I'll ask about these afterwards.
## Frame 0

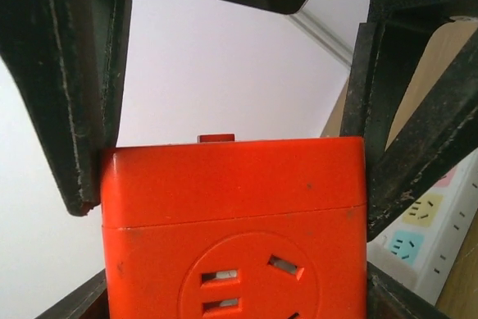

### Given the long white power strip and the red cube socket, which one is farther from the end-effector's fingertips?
the long white power strip

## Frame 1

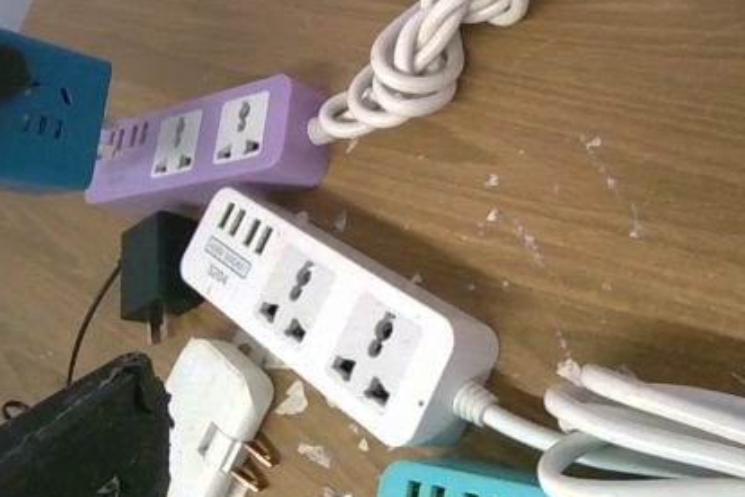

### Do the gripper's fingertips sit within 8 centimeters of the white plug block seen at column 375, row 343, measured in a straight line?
no

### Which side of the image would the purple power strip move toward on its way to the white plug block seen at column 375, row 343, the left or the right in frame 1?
right

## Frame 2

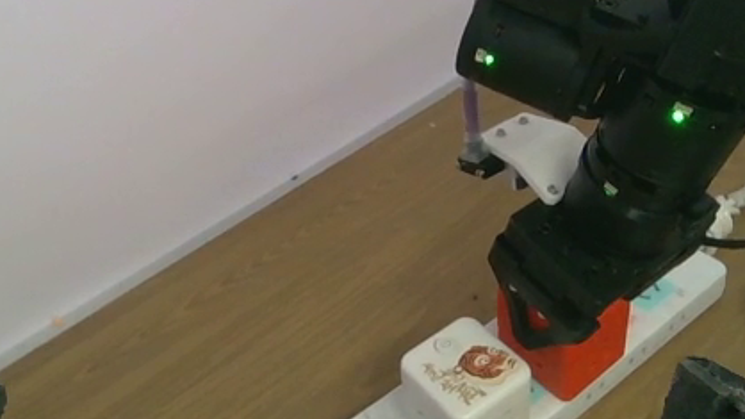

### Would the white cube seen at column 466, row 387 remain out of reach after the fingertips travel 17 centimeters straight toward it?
yes

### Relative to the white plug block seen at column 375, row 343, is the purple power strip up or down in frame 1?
up

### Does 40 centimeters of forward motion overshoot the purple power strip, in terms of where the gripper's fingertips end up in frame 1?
yes

